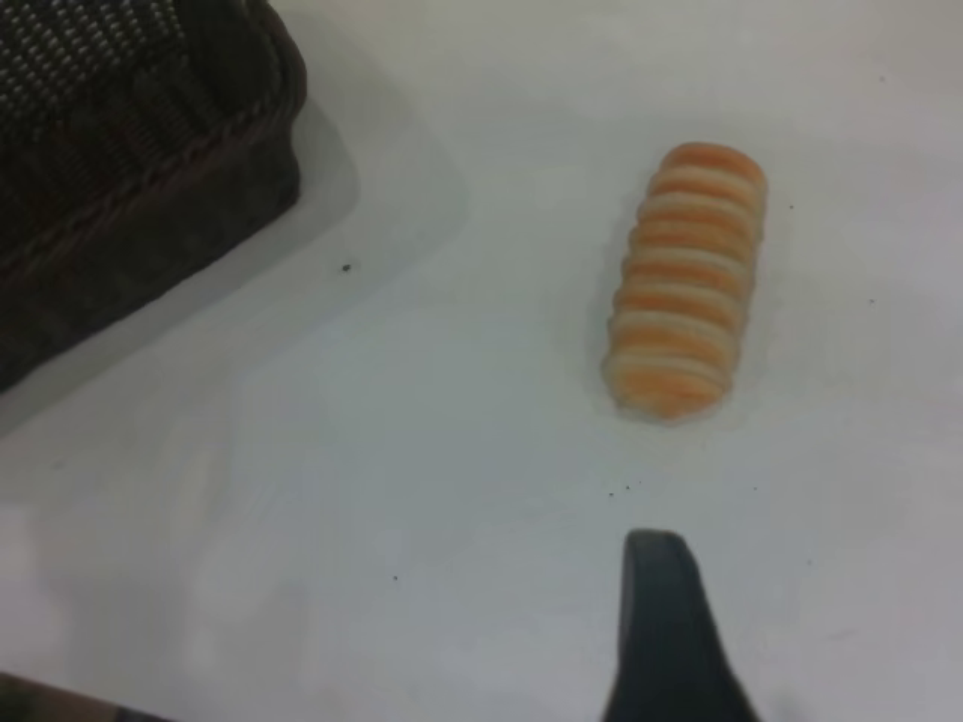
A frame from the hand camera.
### Verify: width of the bread > 4 cm?
Yes.

